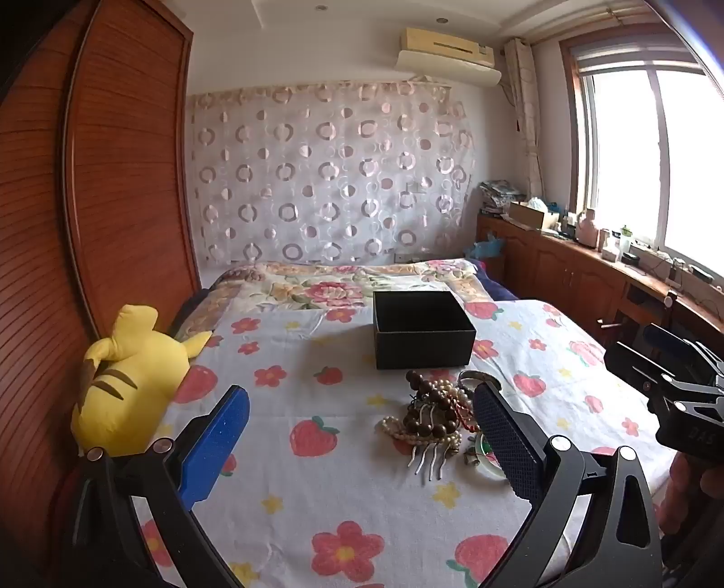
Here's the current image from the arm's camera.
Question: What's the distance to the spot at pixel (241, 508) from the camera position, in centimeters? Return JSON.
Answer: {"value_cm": 17.8}

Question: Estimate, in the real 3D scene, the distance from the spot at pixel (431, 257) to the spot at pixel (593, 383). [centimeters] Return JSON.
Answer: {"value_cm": 211.1}

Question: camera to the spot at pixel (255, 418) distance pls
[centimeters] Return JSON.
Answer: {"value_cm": 27.8}

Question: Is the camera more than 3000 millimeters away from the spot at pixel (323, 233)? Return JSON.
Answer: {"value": false}

